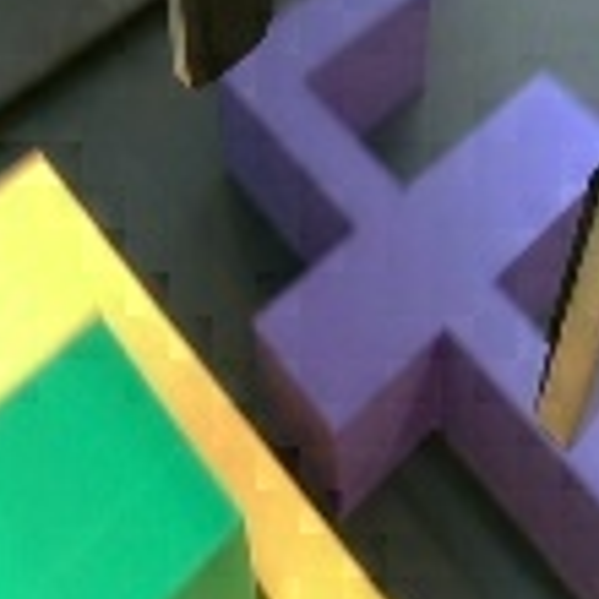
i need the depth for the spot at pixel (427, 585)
approx. 197 millimeters
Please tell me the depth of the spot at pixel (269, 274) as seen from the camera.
approx. 245 millimeters
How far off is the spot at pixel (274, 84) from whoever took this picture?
approx. 238 millimeters
